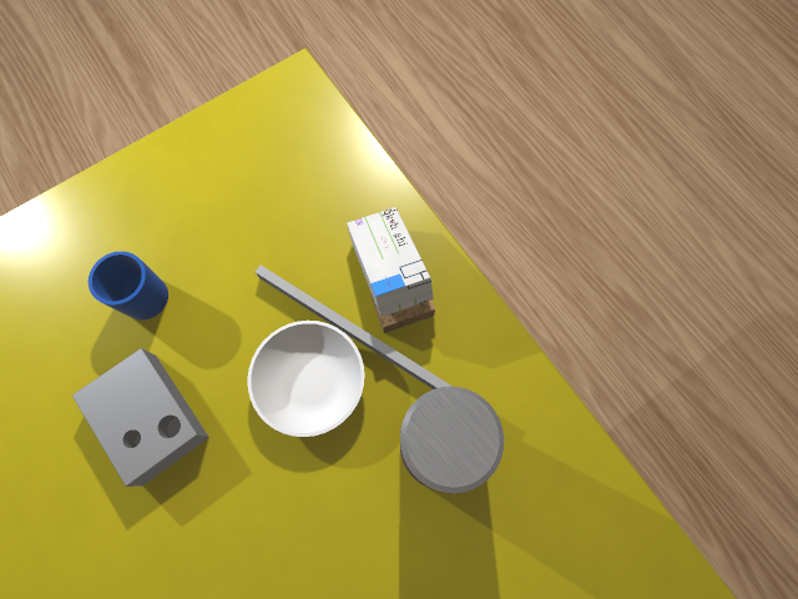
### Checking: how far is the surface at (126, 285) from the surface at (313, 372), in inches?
8

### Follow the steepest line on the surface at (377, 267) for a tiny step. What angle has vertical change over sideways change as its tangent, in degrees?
21

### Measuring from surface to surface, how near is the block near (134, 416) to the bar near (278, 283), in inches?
5

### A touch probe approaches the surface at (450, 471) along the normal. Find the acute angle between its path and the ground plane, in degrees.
90

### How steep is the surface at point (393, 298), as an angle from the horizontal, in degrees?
68

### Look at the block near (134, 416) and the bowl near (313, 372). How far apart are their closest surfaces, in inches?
2

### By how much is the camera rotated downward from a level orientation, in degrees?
73

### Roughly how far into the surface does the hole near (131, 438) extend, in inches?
1

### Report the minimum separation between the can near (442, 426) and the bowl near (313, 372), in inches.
2

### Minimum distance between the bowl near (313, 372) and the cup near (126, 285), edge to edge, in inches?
4

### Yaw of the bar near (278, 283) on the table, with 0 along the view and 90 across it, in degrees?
57

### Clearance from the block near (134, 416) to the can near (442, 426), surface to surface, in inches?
7

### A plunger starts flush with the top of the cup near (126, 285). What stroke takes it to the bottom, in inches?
2

